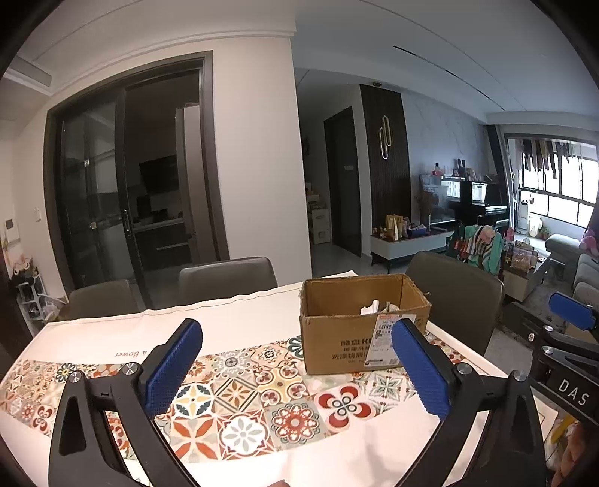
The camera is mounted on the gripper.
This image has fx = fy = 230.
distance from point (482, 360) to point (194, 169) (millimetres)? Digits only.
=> 1792
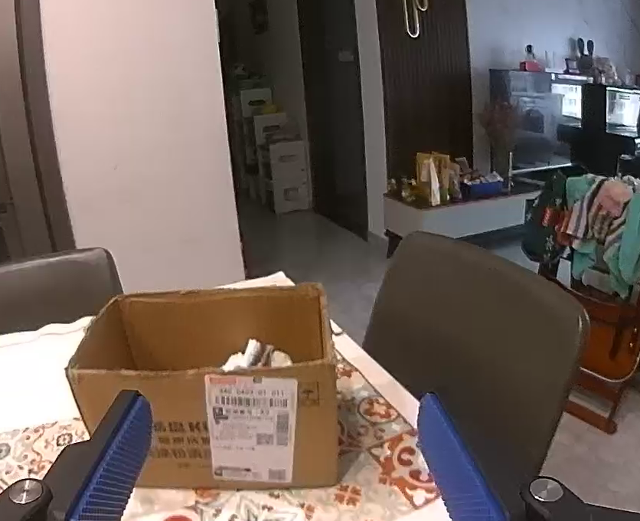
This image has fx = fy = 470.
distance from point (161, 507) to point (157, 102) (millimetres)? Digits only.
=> 1333
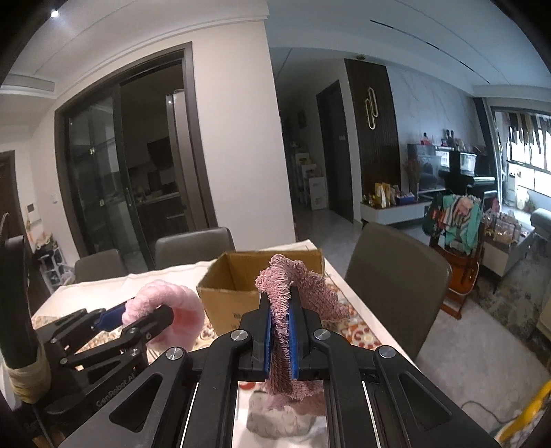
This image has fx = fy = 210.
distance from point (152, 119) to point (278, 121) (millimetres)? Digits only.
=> 2845
